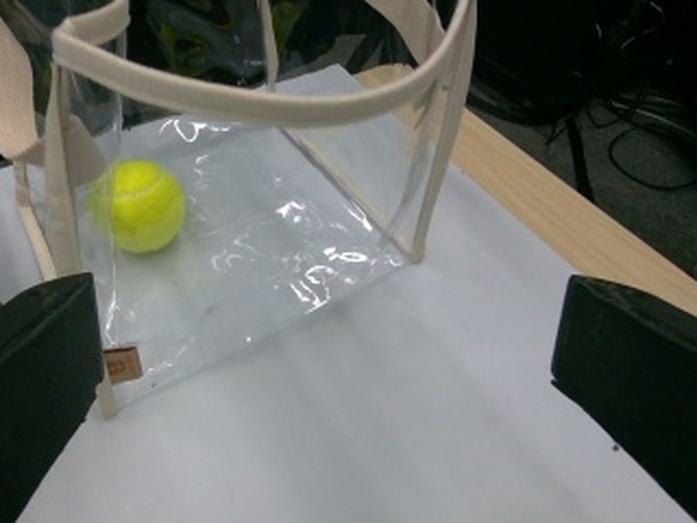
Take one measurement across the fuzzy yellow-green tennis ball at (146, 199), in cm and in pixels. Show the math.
Actual size ~ 6.0 cm
Edge pixels: (110, 232), (173, 175)
Size in the image = sqrt((173 - 110)**2 + (232 - 175)**2) = 85 px
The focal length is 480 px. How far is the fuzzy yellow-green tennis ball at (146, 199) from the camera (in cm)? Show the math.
Distance = focal length * actual size / size in the image = 480 * 6.0 / 85 = 33.9 cm
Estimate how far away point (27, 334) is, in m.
0.07
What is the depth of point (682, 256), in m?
1.19
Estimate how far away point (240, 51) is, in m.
0.40
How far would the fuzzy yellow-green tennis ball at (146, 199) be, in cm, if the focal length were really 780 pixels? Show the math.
Distance = focal length * actual size / size in the image = 780 * 6.0 / 85 = 55.1 cm
